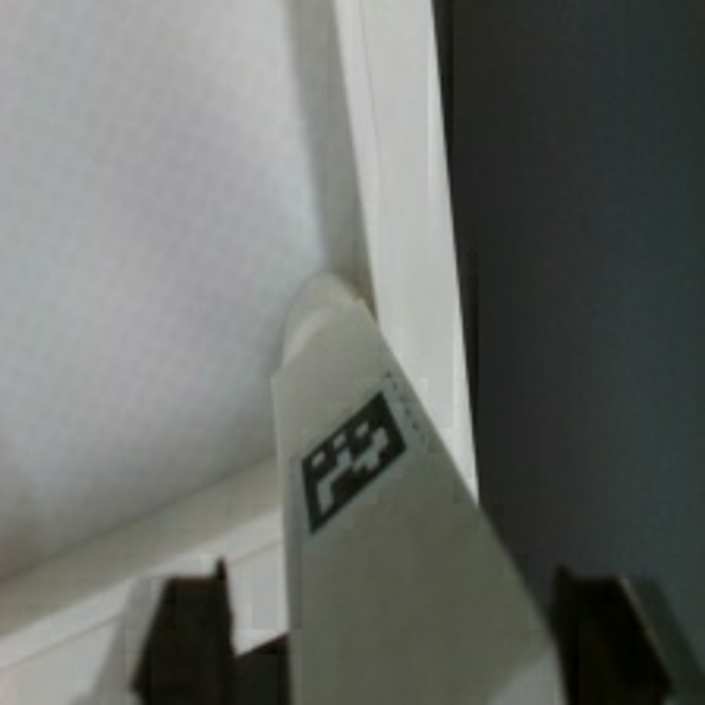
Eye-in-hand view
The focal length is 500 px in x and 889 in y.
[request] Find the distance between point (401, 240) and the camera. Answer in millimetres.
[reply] 160
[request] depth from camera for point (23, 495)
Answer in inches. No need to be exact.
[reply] 7
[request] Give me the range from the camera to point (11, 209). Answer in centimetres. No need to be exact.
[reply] 17
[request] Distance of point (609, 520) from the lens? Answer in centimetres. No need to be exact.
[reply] 22
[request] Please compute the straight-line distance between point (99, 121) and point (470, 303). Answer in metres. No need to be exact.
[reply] 0.14
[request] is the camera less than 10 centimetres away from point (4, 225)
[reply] No
